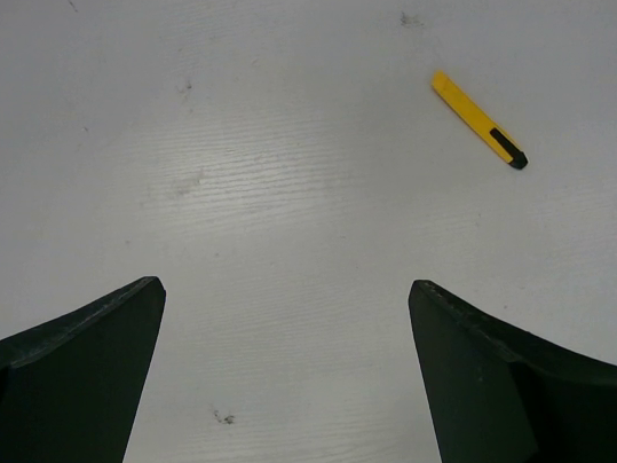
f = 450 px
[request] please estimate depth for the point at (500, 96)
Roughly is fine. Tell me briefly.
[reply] The point at (500, 96) appears at a camera distance of 363 millimeters.
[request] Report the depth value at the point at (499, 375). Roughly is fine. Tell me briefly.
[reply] In camera coordinates, the point at (499, 375) has a depth of 83 millimeters.
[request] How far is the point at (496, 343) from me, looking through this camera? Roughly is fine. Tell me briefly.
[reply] The distance between the lens and the point at (496, 343) is 90 millimeters.
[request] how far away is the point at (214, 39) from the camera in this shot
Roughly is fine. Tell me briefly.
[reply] The point at (214, 39) appears at a camera distance of 379 millimeters.
